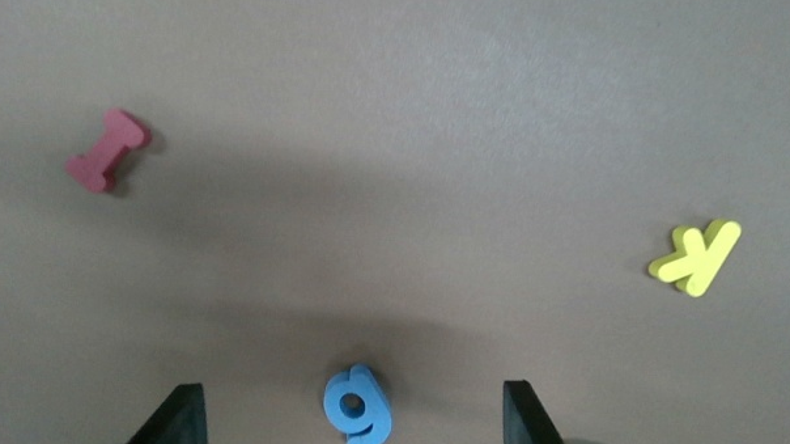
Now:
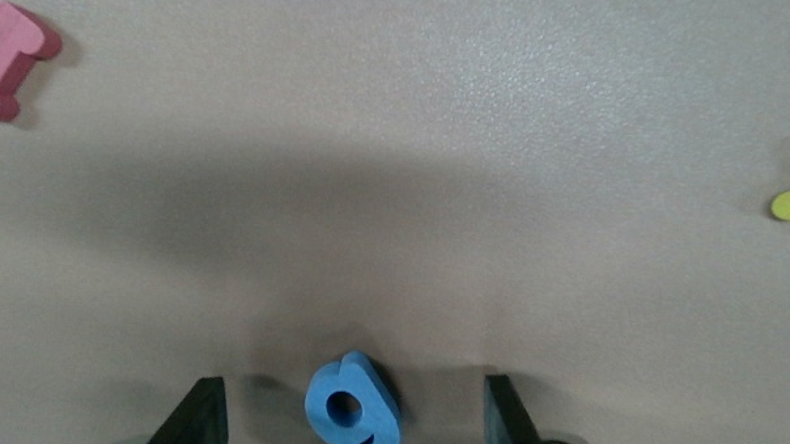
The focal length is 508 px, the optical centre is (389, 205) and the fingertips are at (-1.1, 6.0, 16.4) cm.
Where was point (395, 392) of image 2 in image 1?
[390, 391]
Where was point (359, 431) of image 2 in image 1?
[362, 421]
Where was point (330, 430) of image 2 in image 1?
[341, 420]
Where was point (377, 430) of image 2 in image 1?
[375, 420]
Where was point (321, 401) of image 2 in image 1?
[335, 400]
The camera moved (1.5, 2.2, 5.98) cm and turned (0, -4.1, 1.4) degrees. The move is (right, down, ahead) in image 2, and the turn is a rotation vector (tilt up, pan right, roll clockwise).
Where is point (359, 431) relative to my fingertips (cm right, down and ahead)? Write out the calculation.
Match in image 1: (362, 421)
Lens distortion: small
With the camera's turn undone = (362, 421) rotated by (0, 4.1, -1.4) degrees = (404, 421)
Parallax in x = 404 - 359 = 45 px
Pixels from centre = 404 - 389 = 15 px
Depth = (focal length * move right - pixels from centre * move ahead) / parallax = (508 * 1.5 - 15 * 5.98) / 45 = (762 - 89.7) / 45 = 672.3 / 45 = 14.9 cm
Right of the camera = (x - centre x) * depth / focal length = (359 - 389) * 14.9 / 508 = -0.9 cm
Down from the camera = (y - centre y) * depth / focal length = (431 - 205) * 14.9 / 508 = 6.6 cm
From the fingertips = (right, down, depth) - fingertips = (-0.9, 6.6, 14.9) - (-1.1, 6.0, 16.4) = (0.2, 0.6, -1.5) cm
If I closed now, would that point be between the fingertips? yes
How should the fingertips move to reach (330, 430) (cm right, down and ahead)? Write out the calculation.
Match in image 1: (341, 420)
Lens distortion: small
With the camera's turn undone = (341, 420) rotated by (0, 4.1, -1.4) degrees = (383, 420)
Parallax in x = 383 - 330 = 53 px
Pixels from centre = 383 - 389 = -6 px
Depth = (focal length * move right - pixels from centre * move ahead) / parallax = (508 * 1.5 - (-6) * 5.98) / 53 = (762 - (-35.88)) / 53 = 797.88 / 53 = 15.1 cm
Right of the camera = (x - centre x) * depth / focal length = (330 - 389) * 15.1 / 508 = -1.8 cm
Down from the camera = (y - centre y) * depth / focal length = (430 - 205) * 15.1 / 508 = 6.7 cm
From the fingertips = (right, down, depth) - fingertips = (-1.8, 6.7, 15.1) - (-1.1, 6.0, 16.4) = (-0.7, 0.7, -1.3) cm
If I closed now, would that point be between the fingertips? yes
